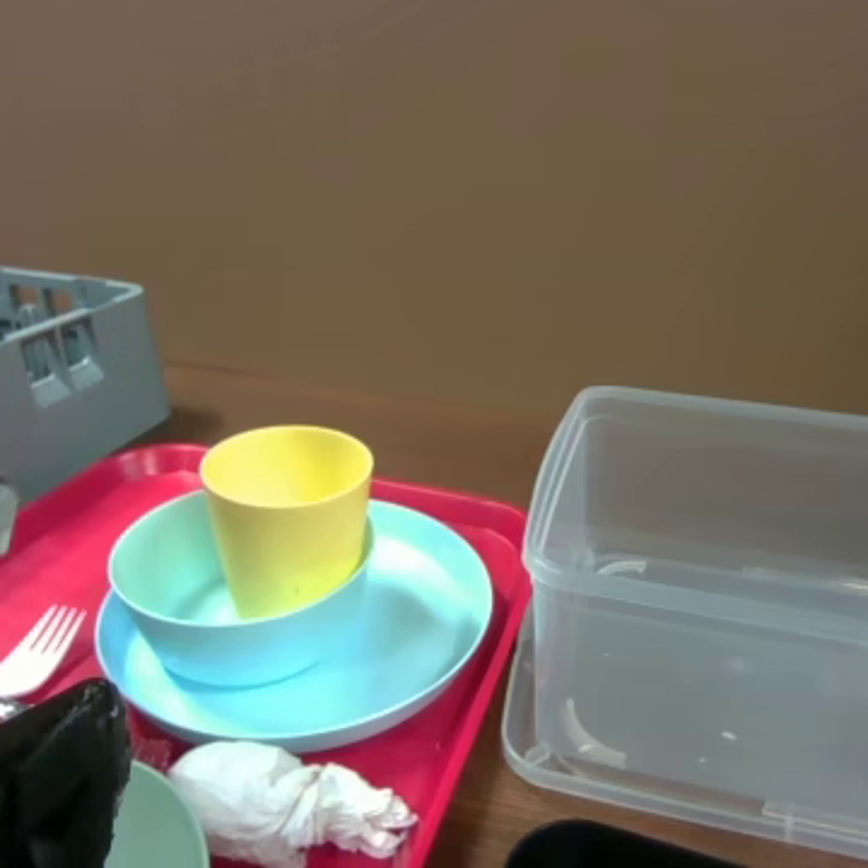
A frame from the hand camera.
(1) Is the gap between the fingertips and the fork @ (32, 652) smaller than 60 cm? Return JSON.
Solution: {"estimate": true}
